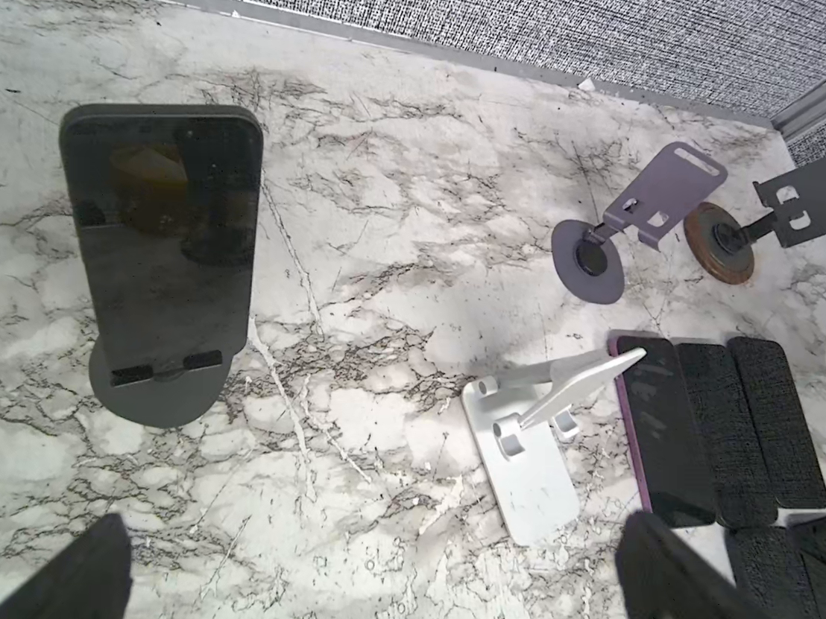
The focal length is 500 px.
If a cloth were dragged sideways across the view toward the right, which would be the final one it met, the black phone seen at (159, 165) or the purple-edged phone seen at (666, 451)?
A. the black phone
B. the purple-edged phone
B.
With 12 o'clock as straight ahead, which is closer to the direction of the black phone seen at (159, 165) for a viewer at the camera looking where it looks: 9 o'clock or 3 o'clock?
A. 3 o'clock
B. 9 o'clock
B.
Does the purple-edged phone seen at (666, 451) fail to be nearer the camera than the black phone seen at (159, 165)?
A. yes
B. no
A.
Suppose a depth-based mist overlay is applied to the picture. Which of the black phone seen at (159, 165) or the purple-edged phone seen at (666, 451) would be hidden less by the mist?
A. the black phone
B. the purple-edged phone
A.
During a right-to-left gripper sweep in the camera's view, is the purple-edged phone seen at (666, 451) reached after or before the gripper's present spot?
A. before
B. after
A.
